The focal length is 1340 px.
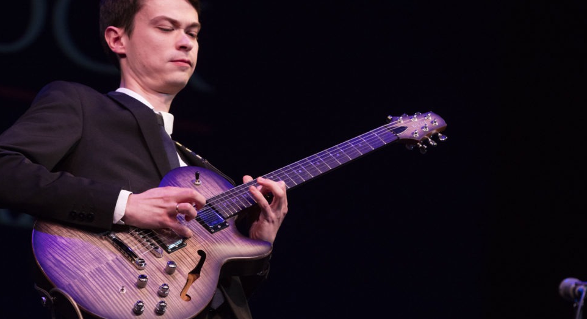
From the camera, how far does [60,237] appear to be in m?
3.95

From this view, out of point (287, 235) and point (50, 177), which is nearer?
point (50, 177)

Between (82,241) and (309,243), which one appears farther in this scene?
(309,243)

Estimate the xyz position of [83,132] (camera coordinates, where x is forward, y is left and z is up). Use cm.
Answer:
(453, 71, 9)

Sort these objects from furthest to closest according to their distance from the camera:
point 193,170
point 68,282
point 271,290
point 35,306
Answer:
point 271,290, point 35,306, point 193,170, point 68,282

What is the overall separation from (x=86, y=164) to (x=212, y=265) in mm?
616

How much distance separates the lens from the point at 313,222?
29.0ft

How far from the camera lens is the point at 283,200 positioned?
4.88m

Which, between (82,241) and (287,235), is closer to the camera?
(82,241)

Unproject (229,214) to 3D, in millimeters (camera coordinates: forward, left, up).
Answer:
(4597, 220, -188)

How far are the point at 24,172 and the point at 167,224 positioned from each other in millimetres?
459

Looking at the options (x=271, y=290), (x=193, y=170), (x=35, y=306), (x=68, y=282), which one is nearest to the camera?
(x=68, y=282)

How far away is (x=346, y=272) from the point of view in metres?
8.97

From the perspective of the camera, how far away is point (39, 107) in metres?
4.42

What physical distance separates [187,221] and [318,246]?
4.56m

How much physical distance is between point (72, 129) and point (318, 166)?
1.21 meters

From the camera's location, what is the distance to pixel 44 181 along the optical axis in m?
4.00

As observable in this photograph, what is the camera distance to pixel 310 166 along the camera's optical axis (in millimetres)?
5293

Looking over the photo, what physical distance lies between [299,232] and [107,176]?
4348 mm

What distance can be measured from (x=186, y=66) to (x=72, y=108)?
86 cm

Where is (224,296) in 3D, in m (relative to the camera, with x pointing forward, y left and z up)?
(4.43, 0.23, -0.45)

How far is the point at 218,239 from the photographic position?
14.5 ft

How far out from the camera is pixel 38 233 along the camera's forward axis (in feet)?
13.0
